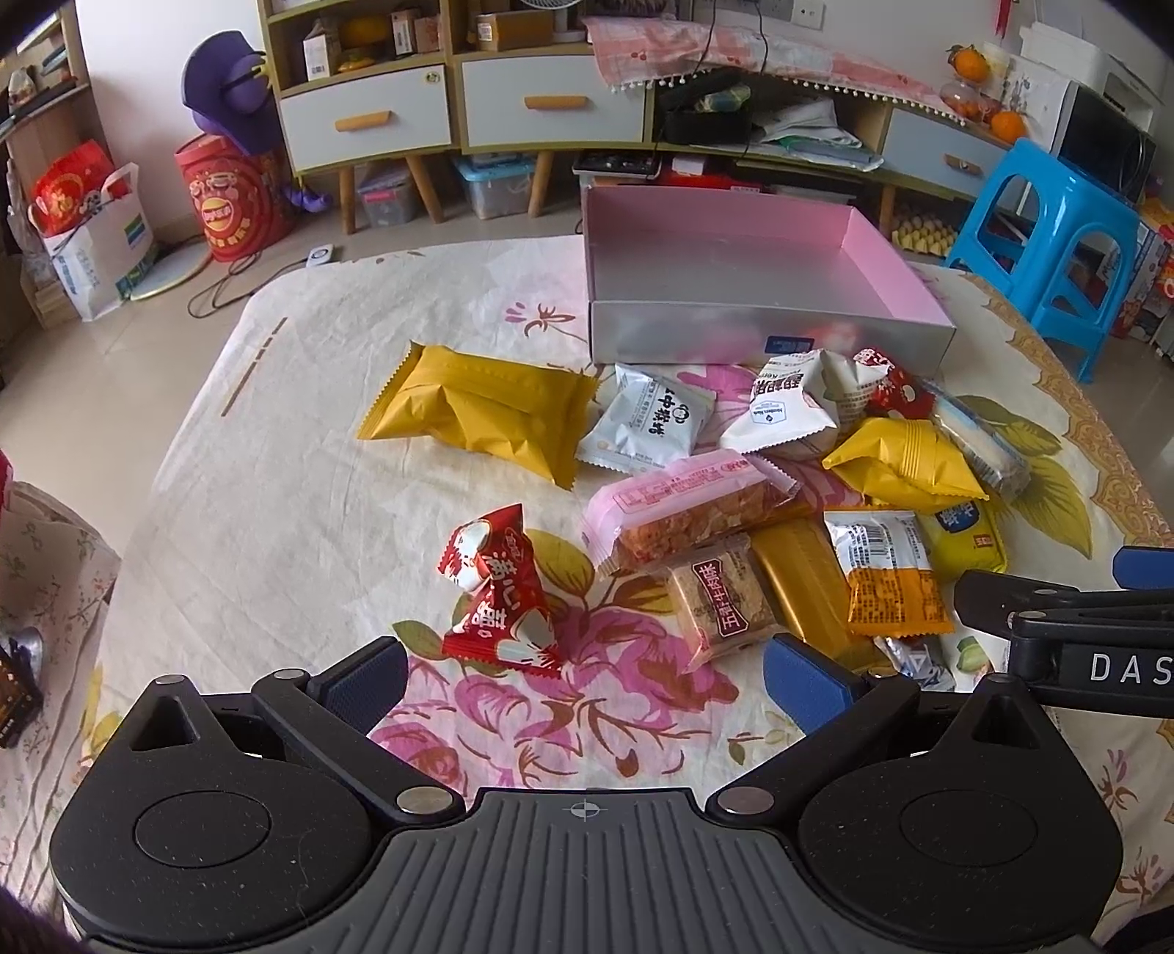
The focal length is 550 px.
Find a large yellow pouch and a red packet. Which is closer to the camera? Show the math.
Large yellow pouch: pixel (478, 410), depth ≈ 26.3 cm
Red packet: pixel (499, 595), depth ≈ 20.7 cm
Depths: 20.7 < 26.3
Closer: red packet
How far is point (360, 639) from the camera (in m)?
0.23
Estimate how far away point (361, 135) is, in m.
0.87
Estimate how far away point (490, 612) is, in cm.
21.0
